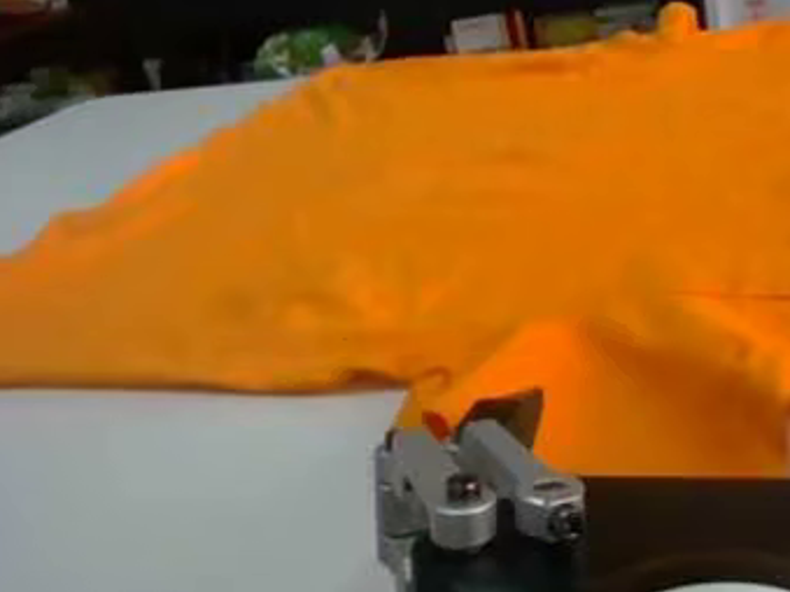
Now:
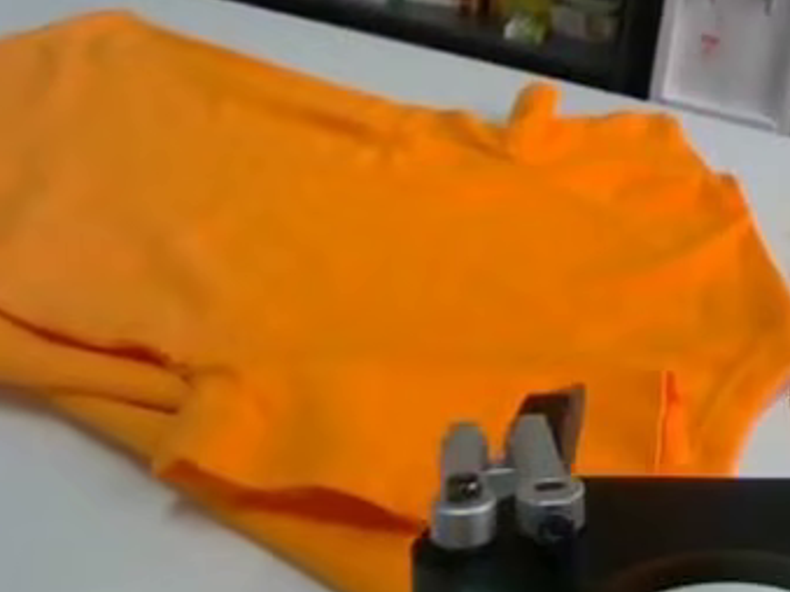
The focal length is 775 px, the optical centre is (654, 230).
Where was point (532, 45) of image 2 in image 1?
hidden
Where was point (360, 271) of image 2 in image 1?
[570, 200]
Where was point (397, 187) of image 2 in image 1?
[566, 142]
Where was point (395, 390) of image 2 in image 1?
[647, 260]
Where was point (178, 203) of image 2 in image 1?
[399, 201]
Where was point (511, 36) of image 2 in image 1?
hidden
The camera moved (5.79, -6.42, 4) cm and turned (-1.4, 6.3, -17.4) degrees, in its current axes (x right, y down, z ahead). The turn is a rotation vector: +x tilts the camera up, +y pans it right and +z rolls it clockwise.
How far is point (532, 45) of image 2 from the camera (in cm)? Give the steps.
Match in image 1: hidden, so can't triangulate
Depth ≈ 165.4 cm
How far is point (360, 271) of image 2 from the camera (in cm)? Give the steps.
Match in image 1: (570, 200)
Lens distortion: small
Corrected for the turn = (570, 200) rotated by (1.4, -6.3, 17.4) degrees = (500, 143)
Parallax in x = 500 − 360 = 140 px
Pixels from centre = 500 − 654 = -154 px
Depth = (focal length × move right − pixels from centre × move ahead) ÷ parallax = (775 × 5.79 − (-154) × 4) ÷ 140 = (4487.25 − (-616)) ÷ 140 = 5103.25 ÷ 140 = 36.5 cm
